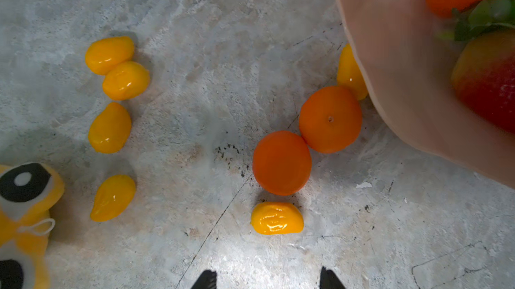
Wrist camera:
Q1. If the strawberries had to be moved to sit on the centre marker, should it go right or left?
A1. Left.

Q2. When adding a border on one side to centre the fruit bowl at (391, 36), which side gets the border, left or right?
A2. Right.

Q3. Is the right half of the image free of the strawberries?
A3. No.

